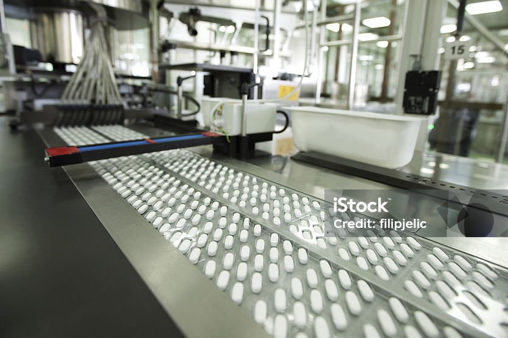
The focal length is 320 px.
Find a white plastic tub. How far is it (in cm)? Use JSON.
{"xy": [357, 135], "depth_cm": 73.4}
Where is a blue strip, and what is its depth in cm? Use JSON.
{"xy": [138, 142], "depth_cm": 76.6}
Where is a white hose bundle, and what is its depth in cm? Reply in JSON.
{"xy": [93, 73], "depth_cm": 119.5}
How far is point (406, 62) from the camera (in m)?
0.96
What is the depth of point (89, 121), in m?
1.18
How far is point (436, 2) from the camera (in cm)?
91.0
